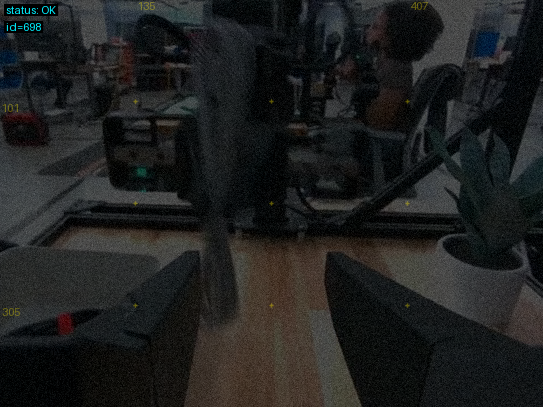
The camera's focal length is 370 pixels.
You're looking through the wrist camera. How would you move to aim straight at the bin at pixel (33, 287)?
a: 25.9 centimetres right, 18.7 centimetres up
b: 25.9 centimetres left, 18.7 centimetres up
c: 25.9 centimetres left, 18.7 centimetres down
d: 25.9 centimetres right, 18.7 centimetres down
c
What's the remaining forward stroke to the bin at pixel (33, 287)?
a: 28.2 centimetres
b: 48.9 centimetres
a
